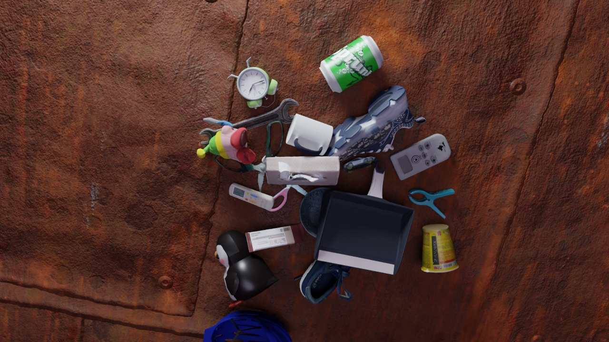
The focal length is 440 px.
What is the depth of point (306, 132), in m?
1.043
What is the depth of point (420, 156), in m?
1.133
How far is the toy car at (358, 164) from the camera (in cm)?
114.0
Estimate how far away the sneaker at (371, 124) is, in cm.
109.9
